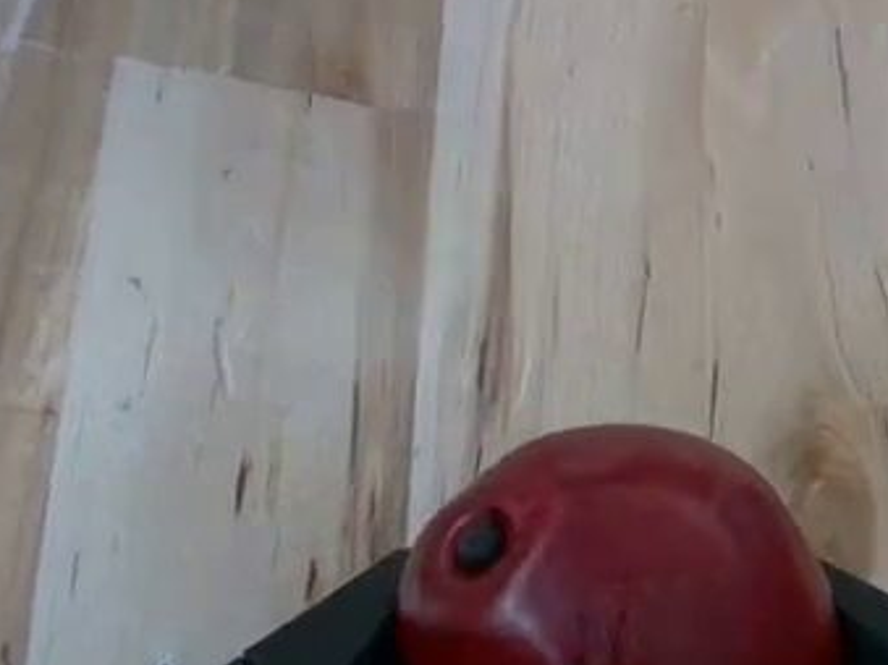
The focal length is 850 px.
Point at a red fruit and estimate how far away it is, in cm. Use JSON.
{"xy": [622, 640], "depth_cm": 7.7}
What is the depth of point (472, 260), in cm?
12.4
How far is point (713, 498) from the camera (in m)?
0.08
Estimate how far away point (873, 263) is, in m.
0.14
